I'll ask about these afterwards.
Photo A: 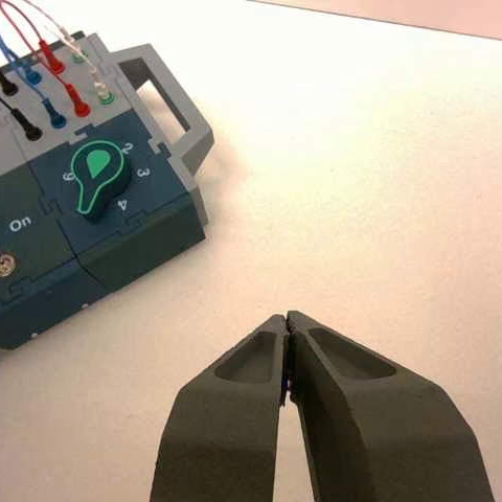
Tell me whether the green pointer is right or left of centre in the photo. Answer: left
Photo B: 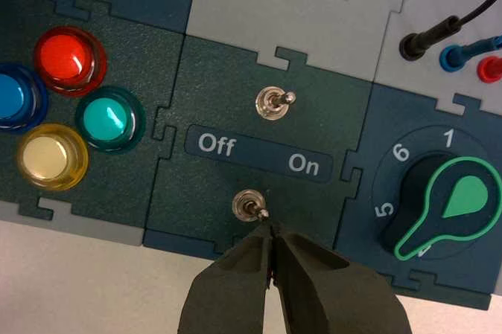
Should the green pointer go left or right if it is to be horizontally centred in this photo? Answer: left
